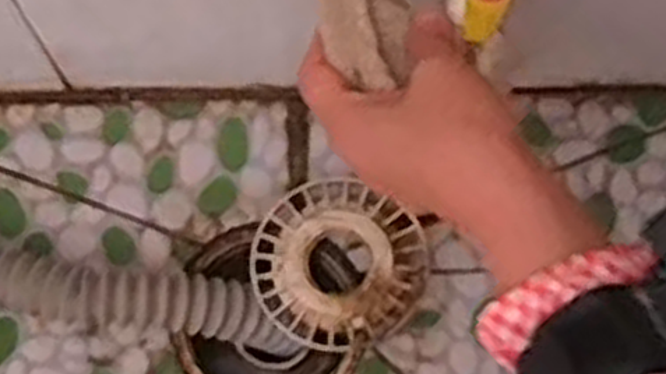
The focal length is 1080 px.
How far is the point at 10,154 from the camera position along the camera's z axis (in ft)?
2.33

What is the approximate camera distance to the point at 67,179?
27.80 inches

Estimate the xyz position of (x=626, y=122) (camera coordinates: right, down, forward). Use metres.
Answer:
(0.189, -0.042, 0.708)

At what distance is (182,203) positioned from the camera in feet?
2.30

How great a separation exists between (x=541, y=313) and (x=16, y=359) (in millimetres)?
403

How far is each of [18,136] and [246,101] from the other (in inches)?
6.06

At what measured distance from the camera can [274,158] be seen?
721mm

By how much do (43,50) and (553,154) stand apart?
327 millimetres

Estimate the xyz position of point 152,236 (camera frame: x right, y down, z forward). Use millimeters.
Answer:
(-117, 32, 701)

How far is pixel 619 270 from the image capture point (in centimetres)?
39.5

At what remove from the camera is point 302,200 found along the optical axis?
69.3 centimetres

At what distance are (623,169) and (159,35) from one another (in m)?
0.30

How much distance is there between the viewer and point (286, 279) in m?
0.67

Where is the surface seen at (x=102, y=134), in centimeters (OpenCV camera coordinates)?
(-15.3, -3.5, 71.4)

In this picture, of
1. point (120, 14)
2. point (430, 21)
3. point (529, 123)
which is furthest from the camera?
point (529, 123)

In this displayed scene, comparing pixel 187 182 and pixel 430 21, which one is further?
pixel 187 182

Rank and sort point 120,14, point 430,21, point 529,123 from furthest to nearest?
1. point 529,123
2. point 120,14
3. point 430,21

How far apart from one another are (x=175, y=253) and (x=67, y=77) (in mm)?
134

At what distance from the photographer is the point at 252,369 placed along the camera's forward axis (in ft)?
2.22

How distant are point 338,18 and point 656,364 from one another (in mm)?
205

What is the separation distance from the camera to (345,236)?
0.68m

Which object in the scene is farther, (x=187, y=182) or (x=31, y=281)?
(x=187, y=182)
